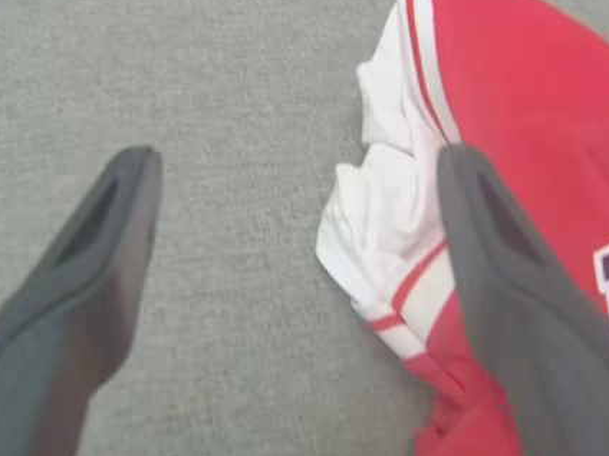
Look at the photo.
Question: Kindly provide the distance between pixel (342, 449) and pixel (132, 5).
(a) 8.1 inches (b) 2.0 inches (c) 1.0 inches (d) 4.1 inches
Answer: (a) 8.1 inches

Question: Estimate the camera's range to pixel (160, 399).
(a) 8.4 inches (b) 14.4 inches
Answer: (a) 8.4 inches

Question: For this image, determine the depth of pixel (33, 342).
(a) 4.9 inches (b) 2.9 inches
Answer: (b) 2.9 inches

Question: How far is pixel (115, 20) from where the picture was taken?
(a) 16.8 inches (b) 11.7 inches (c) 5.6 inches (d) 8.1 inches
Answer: (b) 11.7 inches

